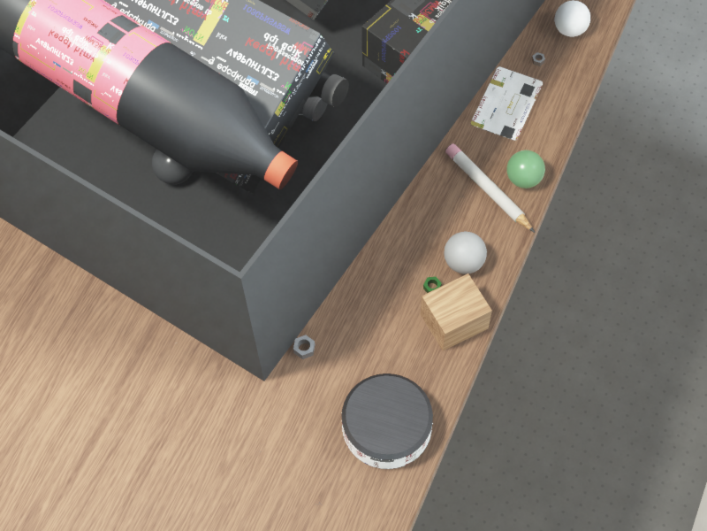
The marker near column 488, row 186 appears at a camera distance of 47.3 inches.
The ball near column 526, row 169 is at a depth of 46.6 inches.
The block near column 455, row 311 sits 43.4 inches from the camera.
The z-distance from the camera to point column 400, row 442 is 41.3 inches.
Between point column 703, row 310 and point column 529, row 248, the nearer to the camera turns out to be point column 529, row 248.
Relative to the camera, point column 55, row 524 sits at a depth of 41.5 inches.
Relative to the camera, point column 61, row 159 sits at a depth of 48.7 inches.
